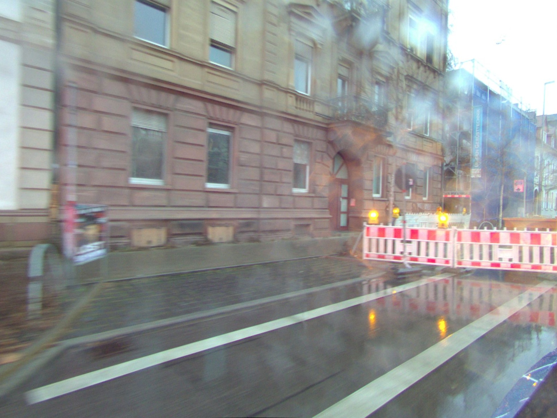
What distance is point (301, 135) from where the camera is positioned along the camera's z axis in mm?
12858

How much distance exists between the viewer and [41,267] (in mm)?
6370

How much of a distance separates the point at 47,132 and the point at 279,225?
736 centimetres

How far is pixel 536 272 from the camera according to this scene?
8238 mm

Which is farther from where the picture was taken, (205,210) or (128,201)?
(205,210)

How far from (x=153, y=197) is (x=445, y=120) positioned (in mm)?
19120

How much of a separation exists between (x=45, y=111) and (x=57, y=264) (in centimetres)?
345

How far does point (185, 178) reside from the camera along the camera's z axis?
9.68m

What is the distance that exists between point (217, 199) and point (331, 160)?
18.3ft

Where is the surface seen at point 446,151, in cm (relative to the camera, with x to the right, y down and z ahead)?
(1027, -343, 2184)

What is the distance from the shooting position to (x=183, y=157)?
964 centimetres

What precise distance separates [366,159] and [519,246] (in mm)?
8121

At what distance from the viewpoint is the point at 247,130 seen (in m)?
11.1

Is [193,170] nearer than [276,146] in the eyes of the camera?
Yes

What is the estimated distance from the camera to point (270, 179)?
1186 centimetres

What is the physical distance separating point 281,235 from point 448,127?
15.6 metres

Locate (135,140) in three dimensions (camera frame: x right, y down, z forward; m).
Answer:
(-3.80, -1.74, 8.92)

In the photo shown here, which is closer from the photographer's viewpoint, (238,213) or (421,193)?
(238,213)

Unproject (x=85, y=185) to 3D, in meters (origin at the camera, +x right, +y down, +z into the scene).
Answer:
(-4.56, -0.53, 7.87)

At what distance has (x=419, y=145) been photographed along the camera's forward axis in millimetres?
19583

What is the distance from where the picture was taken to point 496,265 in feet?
28.1

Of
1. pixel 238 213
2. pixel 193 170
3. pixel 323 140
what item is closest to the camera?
pixel 193 170

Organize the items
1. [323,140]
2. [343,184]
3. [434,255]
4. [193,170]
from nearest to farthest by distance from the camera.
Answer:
[434,255] → [193,170] → [323,140] → [343,184]
